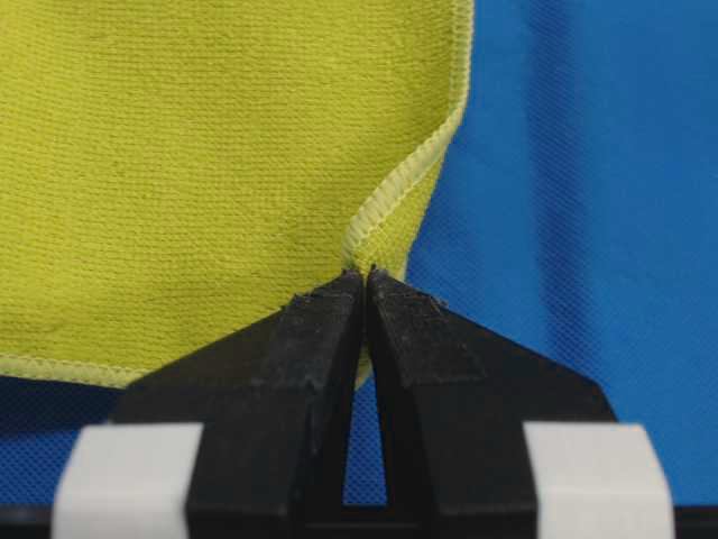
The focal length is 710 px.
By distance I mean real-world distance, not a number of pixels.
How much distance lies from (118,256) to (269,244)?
0.128 ft

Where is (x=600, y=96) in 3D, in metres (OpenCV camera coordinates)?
(0.078, -0.052, 0.217)

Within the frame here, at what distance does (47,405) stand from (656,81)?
0.199 m

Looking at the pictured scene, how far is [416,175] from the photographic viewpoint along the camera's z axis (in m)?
0.174

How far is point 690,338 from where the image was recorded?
0.198m

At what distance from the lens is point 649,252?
0.674 ft

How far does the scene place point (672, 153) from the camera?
0.705 ft

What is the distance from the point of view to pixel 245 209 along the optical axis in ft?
0.615

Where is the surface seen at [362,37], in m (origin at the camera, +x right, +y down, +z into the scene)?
(0.005, -0.063, 0.197)

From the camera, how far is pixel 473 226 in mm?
201

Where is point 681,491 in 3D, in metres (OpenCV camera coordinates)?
(0.087, 0.059, 0.184)

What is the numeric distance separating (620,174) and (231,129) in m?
0.114

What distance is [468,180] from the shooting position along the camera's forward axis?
205 mm

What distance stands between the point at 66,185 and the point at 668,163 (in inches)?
6.80

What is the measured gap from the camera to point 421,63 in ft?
0.639

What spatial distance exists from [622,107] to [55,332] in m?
0.174

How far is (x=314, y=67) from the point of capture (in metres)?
0.195

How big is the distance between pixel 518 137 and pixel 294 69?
6.9 centimetres
